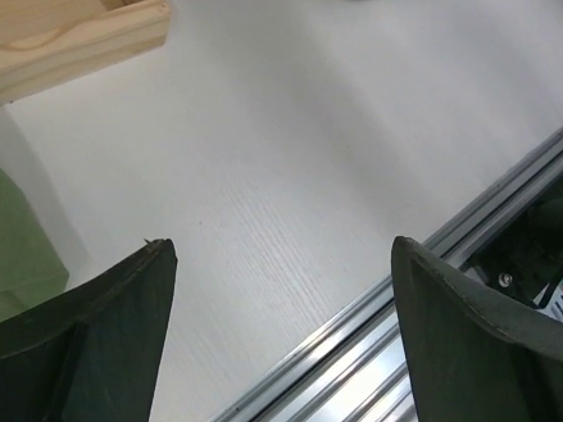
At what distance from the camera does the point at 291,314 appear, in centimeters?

Maybe 41.4 centimeters.

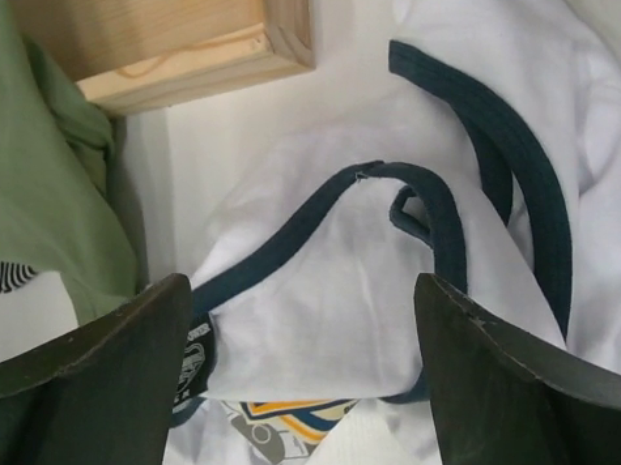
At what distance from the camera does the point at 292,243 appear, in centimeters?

Maybe 24.3 centimeters.

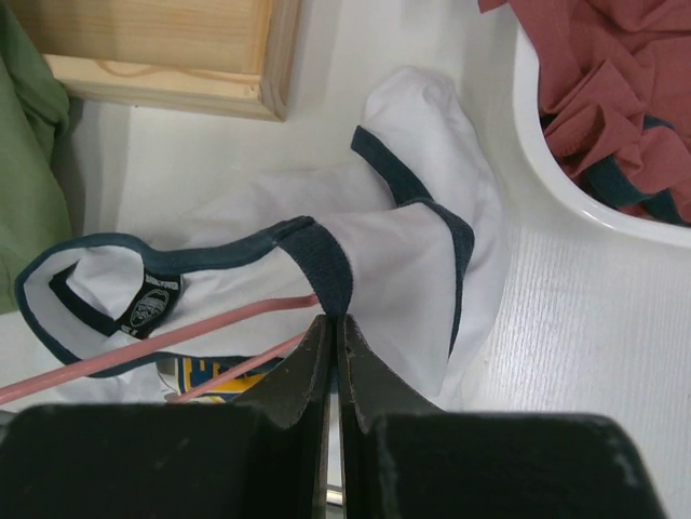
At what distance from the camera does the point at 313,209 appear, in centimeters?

Maybe 28.3 centimeters.

